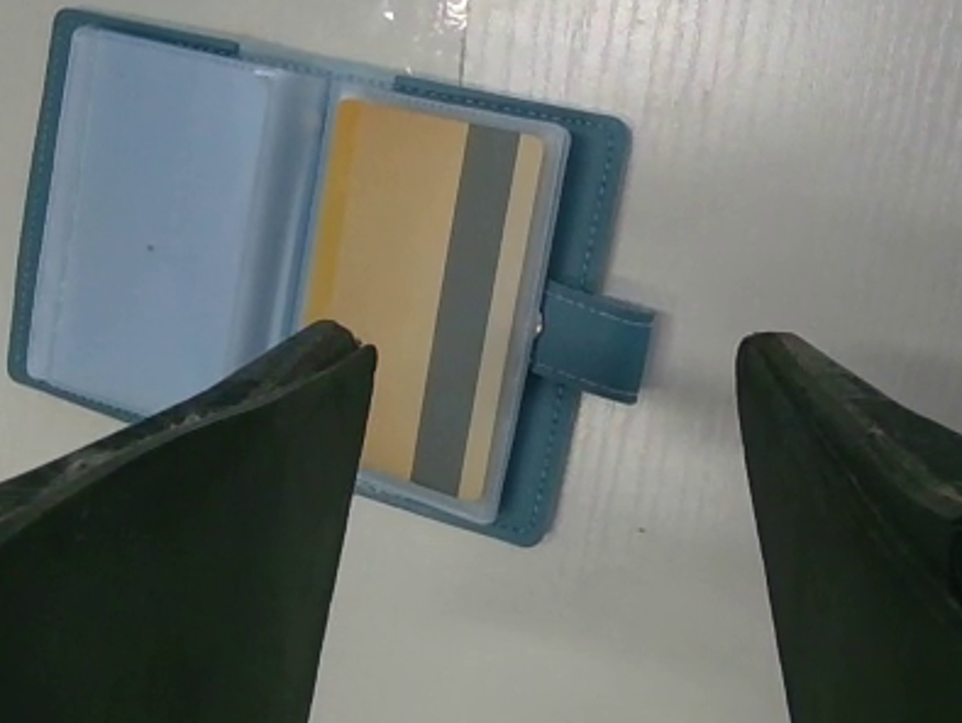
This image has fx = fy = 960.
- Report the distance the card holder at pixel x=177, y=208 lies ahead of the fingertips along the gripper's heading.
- Approx. 7.7 centimeters
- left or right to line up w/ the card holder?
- Left
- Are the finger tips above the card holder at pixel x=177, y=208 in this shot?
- No
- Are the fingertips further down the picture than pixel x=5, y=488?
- No
